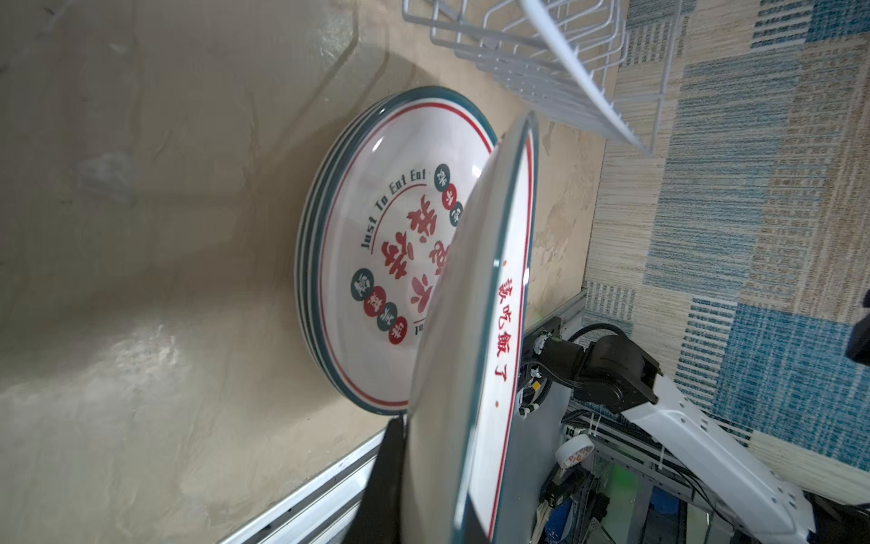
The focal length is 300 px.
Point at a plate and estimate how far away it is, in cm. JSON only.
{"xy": [394, 186], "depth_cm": 19.1}
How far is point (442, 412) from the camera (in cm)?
6.3
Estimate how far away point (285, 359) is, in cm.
17.5
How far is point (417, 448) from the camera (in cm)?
6.5
